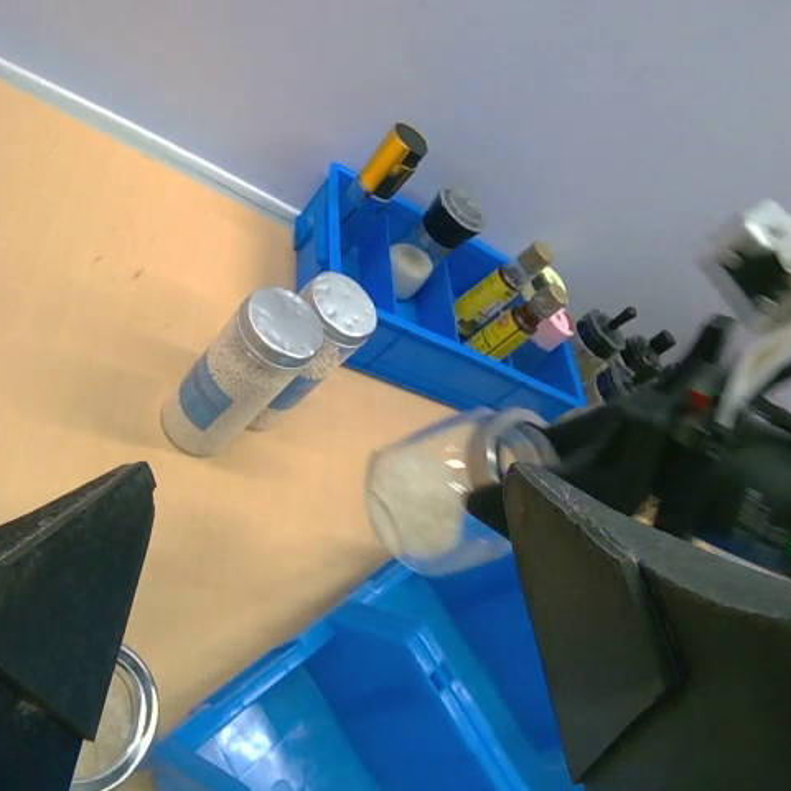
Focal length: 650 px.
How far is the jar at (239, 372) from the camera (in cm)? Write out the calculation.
Actual size ≈ 5.5 cm
Edges: (211, 347), (271, 401)
Apparent size = √((271 − 211)² + (401 − 347)²) = 81 px
Distance from the camera = focal length × actual size ÷ apparent size = 650 × 5.5 ÷ 81 = 44.1 cm
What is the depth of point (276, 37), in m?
0.592
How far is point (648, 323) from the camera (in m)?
0.904
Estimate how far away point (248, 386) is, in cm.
43.2
